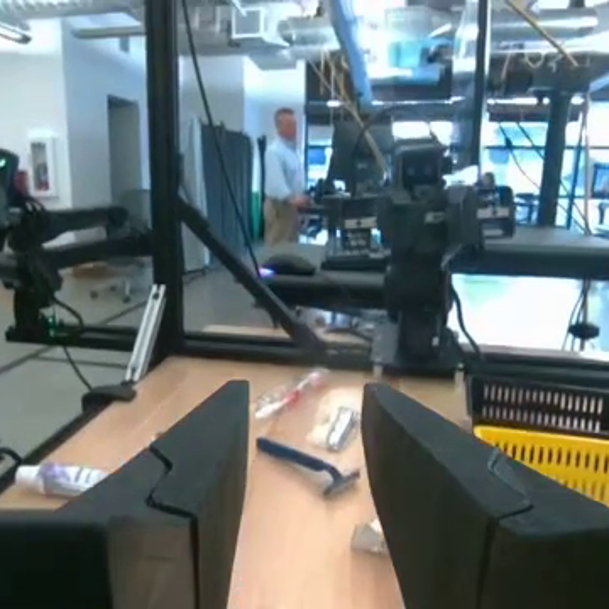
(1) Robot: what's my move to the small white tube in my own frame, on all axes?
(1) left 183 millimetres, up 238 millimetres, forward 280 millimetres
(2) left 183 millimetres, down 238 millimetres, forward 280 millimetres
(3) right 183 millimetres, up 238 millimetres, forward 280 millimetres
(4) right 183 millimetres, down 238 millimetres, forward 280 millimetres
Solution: 2
